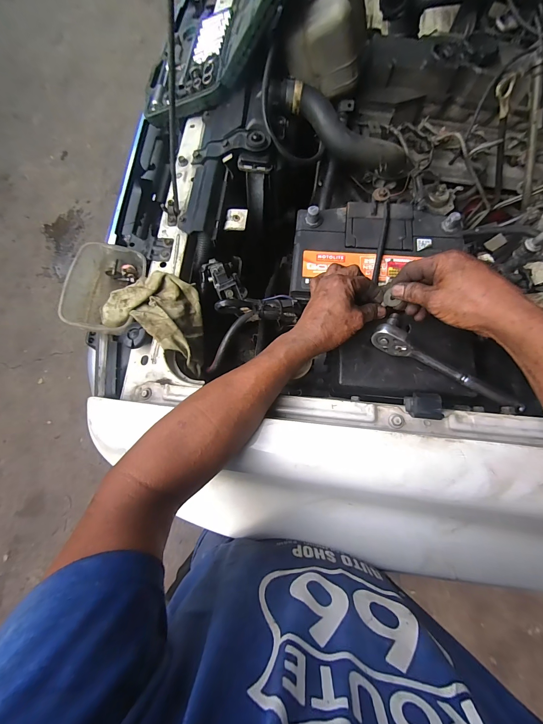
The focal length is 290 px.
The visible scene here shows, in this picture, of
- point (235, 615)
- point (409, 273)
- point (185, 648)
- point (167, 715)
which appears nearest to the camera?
point (167, 715)

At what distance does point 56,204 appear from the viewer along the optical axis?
1678mm

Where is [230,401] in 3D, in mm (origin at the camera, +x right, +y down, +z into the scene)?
(-41, 40, 291)

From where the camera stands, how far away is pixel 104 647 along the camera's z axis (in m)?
0.153

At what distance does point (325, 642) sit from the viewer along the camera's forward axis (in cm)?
20.8

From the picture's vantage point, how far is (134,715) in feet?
0.462

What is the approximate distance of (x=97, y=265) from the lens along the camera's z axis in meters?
0.495

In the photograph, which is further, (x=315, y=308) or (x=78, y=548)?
(x=315, y=308)

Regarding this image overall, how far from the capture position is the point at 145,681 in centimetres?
15.8

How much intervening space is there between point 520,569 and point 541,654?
4.213 feet

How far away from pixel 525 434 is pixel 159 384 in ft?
1.464

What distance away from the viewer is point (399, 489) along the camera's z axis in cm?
30.1

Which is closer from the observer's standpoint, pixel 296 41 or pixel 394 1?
pixel 296 41

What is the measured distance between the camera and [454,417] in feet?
1.064

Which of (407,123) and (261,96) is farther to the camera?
(407,123)

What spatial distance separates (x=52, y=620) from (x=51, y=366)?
1557mm

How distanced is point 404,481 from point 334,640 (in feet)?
0.490

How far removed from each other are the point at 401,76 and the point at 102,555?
2.755ft

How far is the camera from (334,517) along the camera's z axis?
36.2cm

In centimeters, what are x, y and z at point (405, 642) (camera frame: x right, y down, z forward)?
(10.4, 21.8, 22.5)

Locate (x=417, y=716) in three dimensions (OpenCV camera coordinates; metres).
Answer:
(0.085, 0.208, 0.170)

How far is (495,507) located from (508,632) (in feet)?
4.421

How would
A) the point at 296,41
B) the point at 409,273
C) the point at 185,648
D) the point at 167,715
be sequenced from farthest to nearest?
the point at 296,41 → the point at 409,273 → the point at 185,648 → the point at 167,715
